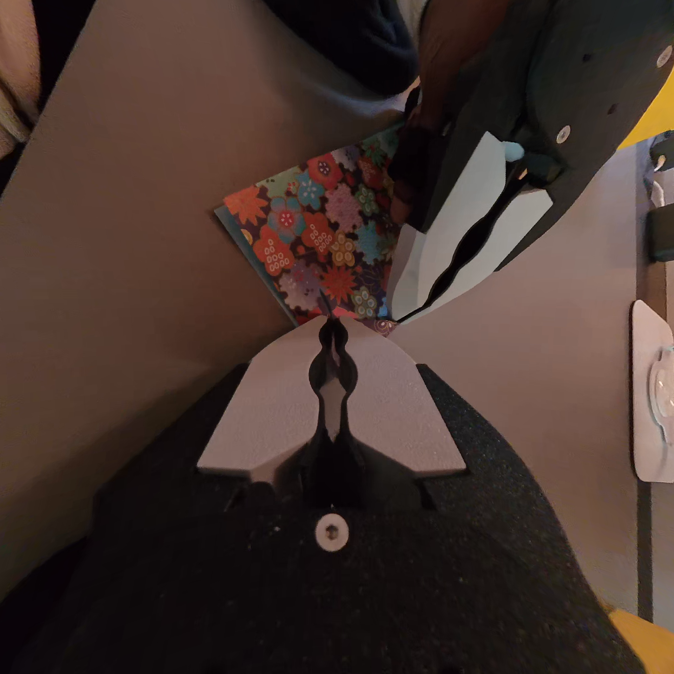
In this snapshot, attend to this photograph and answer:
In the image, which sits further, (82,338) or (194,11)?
(194,11)

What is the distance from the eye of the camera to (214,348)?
0.398ft

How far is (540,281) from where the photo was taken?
260 millimetres

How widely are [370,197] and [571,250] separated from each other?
0.260 metres

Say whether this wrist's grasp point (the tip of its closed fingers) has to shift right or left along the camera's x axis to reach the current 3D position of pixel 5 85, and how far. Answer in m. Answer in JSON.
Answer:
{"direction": "left", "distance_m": 0.142}

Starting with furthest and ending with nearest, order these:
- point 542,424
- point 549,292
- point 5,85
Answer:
point 549,292 > point 542,424 > point 5,85

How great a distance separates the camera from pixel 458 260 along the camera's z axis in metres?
0.145

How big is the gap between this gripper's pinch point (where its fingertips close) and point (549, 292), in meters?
0.238

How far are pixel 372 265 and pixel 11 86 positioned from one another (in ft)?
0.592

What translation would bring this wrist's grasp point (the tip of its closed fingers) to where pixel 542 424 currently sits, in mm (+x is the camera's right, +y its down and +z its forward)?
(179, 84, 99)

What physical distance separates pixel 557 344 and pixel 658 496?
308 millimetres

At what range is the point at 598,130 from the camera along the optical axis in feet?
0.379

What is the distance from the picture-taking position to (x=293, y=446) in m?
0.068

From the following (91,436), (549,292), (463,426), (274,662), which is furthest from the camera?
(549,292)

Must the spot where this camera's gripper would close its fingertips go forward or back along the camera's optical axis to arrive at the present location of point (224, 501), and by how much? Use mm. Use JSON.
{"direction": "back", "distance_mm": 87}

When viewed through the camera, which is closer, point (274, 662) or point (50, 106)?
point (274, 662)

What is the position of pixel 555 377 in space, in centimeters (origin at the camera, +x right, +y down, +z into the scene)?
(20.1, 3.7, 26.1)

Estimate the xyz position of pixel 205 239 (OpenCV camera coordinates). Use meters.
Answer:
(-0.057, -0.042, 0.123)

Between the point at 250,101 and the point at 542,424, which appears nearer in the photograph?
the point at 250,101

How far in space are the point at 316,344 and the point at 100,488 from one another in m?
0.091

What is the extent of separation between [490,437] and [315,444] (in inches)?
1.76

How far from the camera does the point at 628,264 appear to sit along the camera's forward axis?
376 mm

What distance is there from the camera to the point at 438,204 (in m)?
0.116

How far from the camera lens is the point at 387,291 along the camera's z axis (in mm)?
156

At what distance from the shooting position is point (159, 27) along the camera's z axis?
119mm

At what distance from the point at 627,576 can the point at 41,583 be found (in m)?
0.493

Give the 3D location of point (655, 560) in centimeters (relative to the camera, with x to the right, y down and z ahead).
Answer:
(39.1, 27.4, 34.6)
